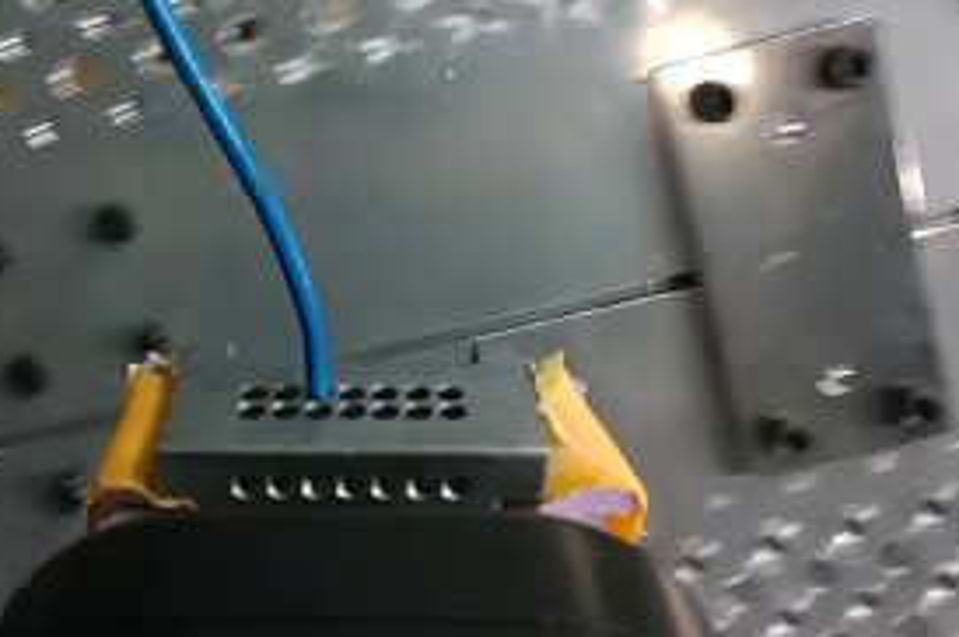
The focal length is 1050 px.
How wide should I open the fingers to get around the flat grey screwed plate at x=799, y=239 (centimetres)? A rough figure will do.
5cm
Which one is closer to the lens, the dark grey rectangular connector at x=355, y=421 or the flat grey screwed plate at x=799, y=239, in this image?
The dark grey rectangular connector
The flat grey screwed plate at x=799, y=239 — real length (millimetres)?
100mm
